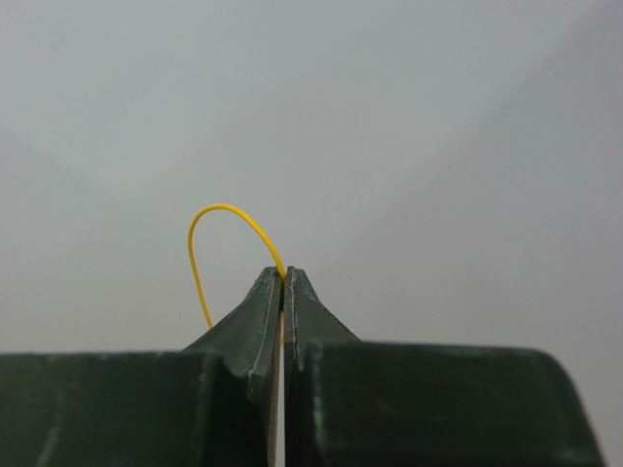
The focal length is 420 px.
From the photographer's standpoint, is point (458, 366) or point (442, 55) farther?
point (442, 55)

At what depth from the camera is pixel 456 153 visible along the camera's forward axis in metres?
0.362

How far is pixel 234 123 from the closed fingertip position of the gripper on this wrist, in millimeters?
244

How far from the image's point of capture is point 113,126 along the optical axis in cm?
36.3

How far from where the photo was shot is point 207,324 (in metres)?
0.445

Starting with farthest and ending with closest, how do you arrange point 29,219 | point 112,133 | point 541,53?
point 29,219, point 112,133, point 541,53

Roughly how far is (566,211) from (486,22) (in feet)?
0.573

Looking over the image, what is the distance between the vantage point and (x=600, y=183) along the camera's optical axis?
36.7 centimetres

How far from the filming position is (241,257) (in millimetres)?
412

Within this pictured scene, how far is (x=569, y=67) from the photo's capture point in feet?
1.091

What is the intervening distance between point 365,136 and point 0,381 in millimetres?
348

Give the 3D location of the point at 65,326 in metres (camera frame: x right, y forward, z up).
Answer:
(-0.278, 0.453, -0.105)

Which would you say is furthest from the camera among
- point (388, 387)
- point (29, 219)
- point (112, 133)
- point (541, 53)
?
point (29, 219)

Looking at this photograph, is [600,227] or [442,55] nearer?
[442,55]

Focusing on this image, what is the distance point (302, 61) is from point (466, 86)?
5.21 inches

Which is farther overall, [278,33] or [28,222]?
[28,222]

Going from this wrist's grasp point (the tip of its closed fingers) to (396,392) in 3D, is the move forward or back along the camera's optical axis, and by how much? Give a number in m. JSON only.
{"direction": "back", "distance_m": 0.116}

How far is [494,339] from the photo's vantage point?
42.7 cm

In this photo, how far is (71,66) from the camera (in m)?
0.344

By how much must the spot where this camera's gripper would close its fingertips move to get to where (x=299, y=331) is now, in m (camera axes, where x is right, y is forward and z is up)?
(0.009, -0.058, -0.005)

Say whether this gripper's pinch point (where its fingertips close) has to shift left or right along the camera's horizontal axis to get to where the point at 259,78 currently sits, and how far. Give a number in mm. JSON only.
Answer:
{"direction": "left", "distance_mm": 32}

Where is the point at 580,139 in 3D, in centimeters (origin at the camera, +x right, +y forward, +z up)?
(21.7, 35.3, 7.6)

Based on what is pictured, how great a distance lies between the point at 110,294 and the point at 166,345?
84mm

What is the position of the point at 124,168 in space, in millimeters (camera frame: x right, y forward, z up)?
(-175, 378, 60)

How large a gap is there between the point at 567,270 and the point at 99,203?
0.445 metres

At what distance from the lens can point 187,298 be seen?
1.418 ft

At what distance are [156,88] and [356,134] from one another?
17.6 cm
